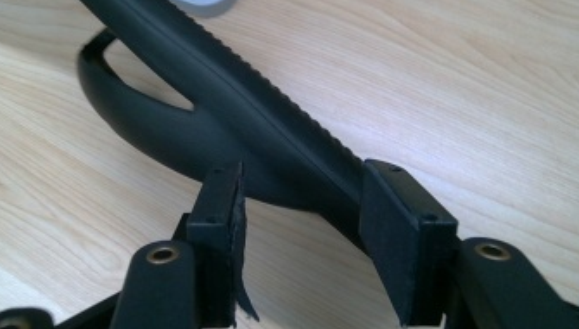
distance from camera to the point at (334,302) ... 20.6 cm
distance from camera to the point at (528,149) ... 23.7 cm
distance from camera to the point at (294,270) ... 21.2 cm
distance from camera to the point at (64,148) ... 24.4 cm
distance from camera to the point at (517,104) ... 24.9 cm
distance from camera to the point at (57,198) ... 23.1 cm
